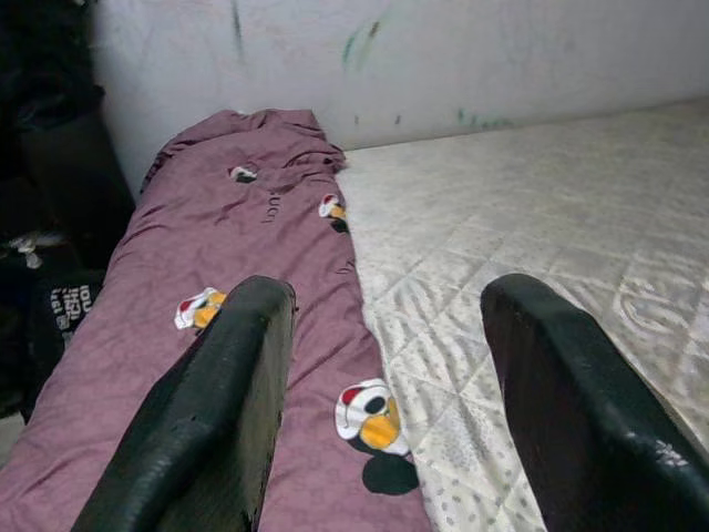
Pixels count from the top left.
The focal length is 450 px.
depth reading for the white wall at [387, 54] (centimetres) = 118.4
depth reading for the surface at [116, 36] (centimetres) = 107.7
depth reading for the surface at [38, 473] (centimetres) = 46.3
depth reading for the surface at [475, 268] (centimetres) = 71.6
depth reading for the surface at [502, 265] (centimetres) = 71.7
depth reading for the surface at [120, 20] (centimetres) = 106.3
